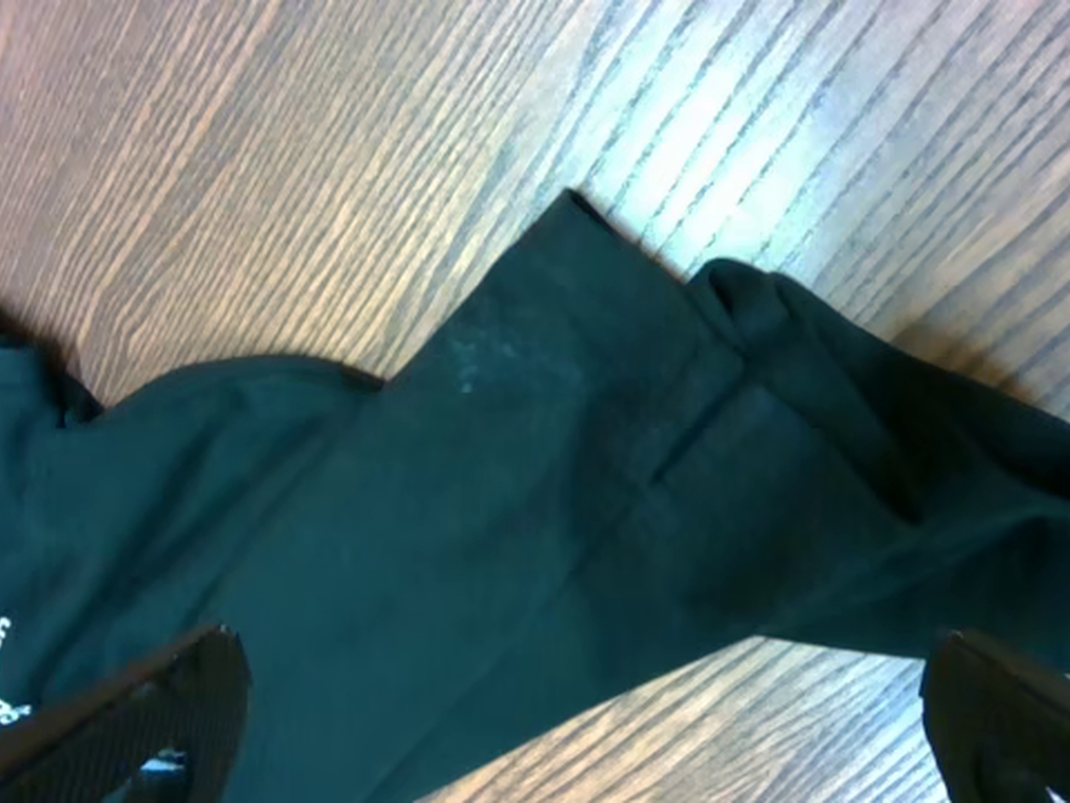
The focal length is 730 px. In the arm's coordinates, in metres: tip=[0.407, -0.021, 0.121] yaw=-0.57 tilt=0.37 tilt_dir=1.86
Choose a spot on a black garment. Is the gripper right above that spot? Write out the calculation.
Black garment: pixel (652, 476)
Going straight down, the gripper lands at: (706, 438)
Gap right in the image: about -0.017 m
Gap up in the image: about -0.013 m
Image right, in the arm's axes = (cos(yaw), sin(yaw)) = (cos(-0.57), sin(-0.57)) = (0.842, -0.540)
Image up, in the arm's axes = (-sin(yaw), cos(yaw)) = (0.540, 0.842)
Move = gap right * image right + gap up * image up = -0.017 * (0.842, -0.540) + (-0.013) * (0.540, 0.842) = (-0.021, -0.002) m
New position = tip + move = (0.407, -0.021) + (-0.021, -0.002) = (0.386, -0.023) m
Distance to move = sqrt((-0.021)^2 + (-0.002)^2) = 0.021 m
Lined up (within 0.02 m)? 0.021 >= 0.02, so no
